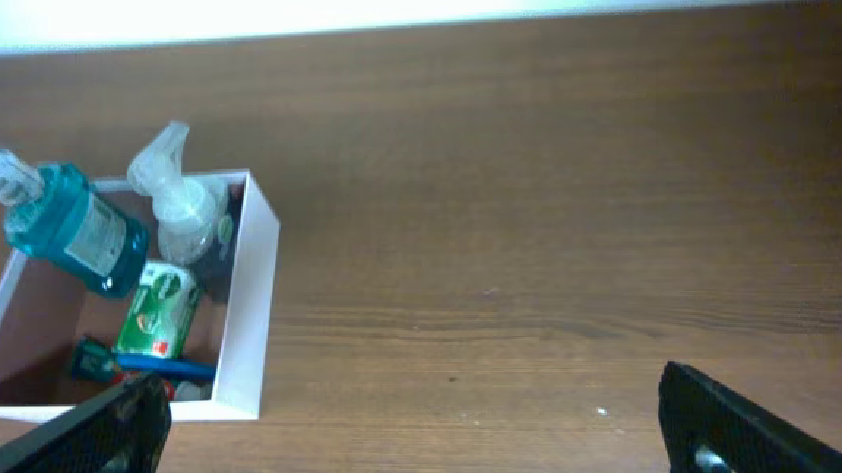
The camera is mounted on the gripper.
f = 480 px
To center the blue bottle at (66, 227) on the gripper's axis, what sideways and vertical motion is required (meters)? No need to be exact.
0.26m to the left; 0.09m down.
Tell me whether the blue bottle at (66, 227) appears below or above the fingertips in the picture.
Above.
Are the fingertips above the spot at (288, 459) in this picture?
Yes.
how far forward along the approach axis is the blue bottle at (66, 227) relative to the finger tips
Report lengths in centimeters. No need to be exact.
Roughly 26cm.
